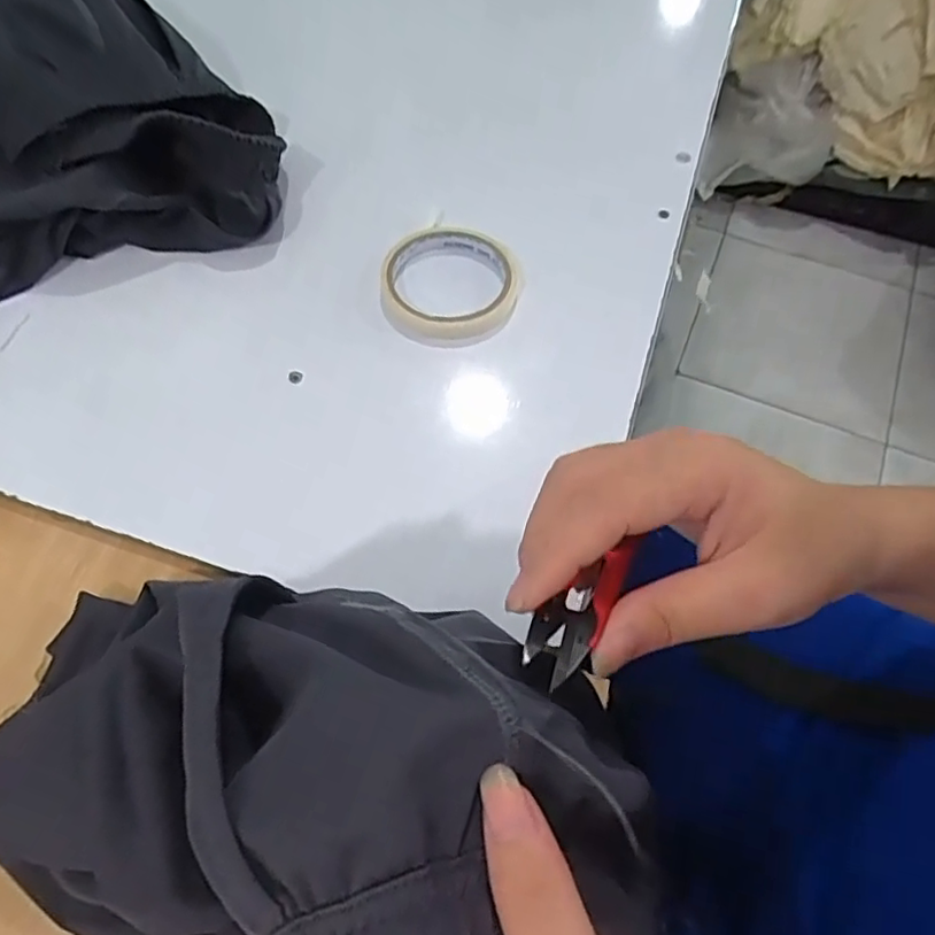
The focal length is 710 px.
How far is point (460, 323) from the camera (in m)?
0.482
